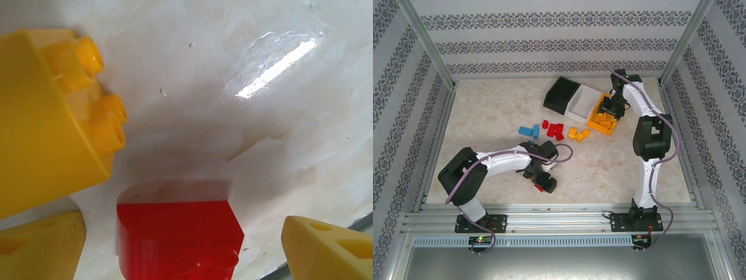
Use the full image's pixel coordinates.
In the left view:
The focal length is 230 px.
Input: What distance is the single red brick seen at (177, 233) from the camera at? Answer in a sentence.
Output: The distance between the lens and the single red brick seen at (177, 233) is 8.2 centimeters.
